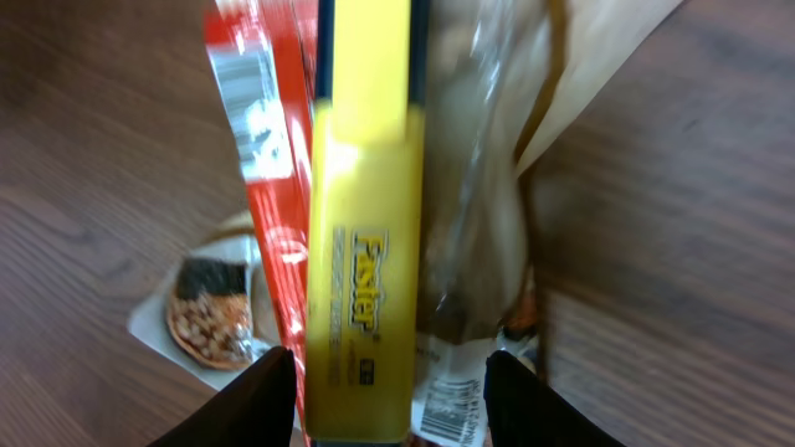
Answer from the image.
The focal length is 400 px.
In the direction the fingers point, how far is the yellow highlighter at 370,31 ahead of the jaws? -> In the gripper's forward direction, the gap from the tips to the yellow highlighter at 370,31 measures 0.019 metres.
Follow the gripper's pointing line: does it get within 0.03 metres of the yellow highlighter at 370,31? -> No
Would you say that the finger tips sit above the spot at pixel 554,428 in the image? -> Yes.
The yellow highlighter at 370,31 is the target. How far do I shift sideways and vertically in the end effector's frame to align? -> Aligning the claw with the yellow highlighter at 370,31 in gripper coordinates takes 0.005 metres left and 0.072 metres up.
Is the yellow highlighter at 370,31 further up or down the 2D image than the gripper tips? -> The yellow highlighter at 370,31 is further up in the 2D image.
